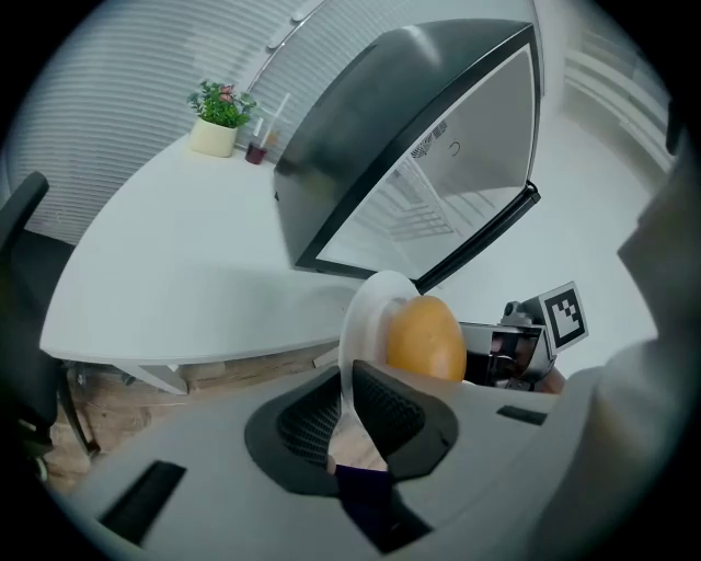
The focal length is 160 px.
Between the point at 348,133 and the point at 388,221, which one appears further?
the point at 388,221

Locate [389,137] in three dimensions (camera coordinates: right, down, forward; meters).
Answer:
(0.037, -0.136, 0.125)

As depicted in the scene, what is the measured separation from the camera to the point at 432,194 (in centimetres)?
26.8

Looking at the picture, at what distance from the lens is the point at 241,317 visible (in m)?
0.154

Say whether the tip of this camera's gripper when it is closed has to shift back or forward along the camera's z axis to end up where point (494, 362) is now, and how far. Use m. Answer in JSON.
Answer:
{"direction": "forward", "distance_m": 0.023}

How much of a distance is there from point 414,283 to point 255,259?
44.5cm

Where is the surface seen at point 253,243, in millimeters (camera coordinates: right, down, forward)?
(-145, -56, 223)

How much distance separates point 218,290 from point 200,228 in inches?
4.10

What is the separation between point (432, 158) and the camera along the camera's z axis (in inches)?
14.56

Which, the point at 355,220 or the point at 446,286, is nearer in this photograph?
the point at 355,220

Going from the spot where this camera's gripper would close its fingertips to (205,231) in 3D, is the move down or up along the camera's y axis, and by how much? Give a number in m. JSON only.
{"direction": "up", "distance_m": 0.120}

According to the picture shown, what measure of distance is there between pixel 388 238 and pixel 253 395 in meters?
0.523

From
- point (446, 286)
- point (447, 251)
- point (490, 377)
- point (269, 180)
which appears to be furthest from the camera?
point (446, 286)

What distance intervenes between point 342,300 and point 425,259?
1.071ft

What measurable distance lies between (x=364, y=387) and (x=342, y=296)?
0.632 feet

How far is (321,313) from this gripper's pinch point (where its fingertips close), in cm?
13.0

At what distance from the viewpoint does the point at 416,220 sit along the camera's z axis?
49.3 cm

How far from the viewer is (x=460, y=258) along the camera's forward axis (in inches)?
16.41

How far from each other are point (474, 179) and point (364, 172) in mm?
451

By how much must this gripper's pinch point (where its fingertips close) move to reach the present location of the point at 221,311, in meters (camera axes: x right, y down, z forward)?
(-0.139, -0.022, 0.033)

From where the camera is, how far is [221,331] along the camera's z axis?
0.132 m

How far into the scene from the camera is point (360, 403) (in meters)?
0.098

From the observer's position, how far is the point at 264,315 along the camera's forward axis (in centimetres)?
17.3

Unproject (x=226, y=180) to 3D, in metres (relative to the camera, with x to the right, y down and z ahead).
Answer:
(-0.258, -0.209, 0.263)

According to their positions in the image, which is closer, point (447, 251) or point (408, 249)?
point (447, 251)

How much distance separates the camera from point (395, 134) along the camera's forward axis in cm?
12.0

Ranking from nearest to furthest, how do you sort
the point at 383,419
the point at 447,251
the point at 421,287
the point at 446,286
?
1. the point at 383,419
2. the point at 447,251
3. the point at 421,287
4. the point at 446,286
